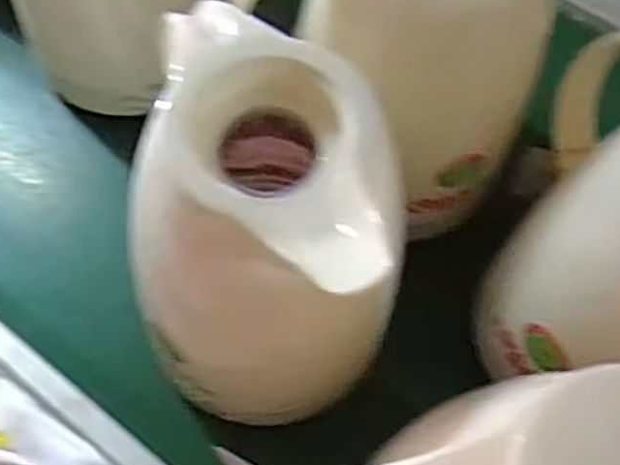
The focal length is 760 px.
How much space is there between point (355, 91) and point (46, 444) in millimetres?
245

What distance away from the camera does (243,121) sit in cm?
35.2

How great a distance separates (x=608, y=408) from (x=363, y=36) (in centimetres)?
24.1

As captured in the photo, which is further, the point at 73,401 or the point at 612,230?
the point at 73,401

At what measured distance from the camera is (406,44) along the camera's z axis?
16.56 inches

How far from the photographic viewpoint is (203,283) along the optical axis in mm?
369

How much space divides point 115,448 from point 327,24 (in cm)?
29.4

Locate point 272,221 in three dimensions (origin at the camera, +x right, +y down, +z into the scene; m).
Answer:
(-0.016, -0.004, 0.309)

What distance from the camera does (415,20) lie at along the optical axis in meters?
0.413

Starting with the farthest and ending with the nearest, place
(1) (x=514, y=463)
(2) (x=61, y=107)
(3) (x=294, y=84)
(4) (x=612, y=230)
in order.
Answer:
1. (2) (x=61, y=107)
2. (4) (x=612, y=230)
3. (3) (x=294, y=84)
4. (1) (x=514, y=463)

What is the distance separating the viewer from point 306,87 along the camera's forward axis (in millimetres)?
352

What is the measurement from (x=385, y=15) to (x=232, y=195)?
6.15 inches

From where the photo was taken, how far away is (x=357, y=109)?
0.340 m

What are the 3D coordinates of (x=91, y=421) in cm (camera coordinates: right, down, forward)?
(-14.4, 12.5, 48.7)

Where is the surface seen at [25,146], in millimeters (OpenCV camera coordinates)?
(-230, -69, 604)

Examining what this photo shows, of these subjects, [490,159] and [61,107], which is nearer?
[490,159]

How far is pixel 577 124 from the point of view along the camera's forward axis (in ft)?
1.573

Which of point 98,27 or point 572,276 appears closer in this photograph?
point 572,276

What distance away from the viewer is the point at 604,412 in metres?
0.260

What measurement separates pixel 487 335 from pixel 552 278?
0.260ft

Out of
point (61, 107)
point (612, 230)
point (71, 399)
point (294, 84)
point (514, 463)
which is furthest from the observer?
point (61, 107)

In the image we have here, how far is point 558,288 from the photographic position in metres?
0.430
